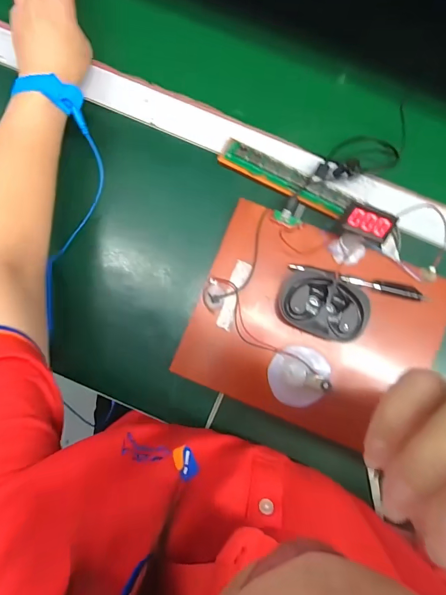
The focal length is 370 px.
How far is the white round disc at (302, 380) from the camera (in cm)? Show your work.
Endpoints: (266, 375), (330, 375)
True size ≈ 6.5 cm
Apparent size = 330 − 266 = 64 px
Distance from the camera = focal length × true size / apparent size = 370 × 6.5 / 64 = 37.6 cm
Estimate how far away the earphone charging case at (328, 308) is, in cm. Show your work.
Endpoints: (280, 287), (367, 322)
True size ≈ 9.6 cm
Apparent size = √((367 − 280)² + (322 − 287)²) = 94 px
Distance from the camera = focal length × true size / apparent size = 370 × 9.6 / 94 = 37.8 cm
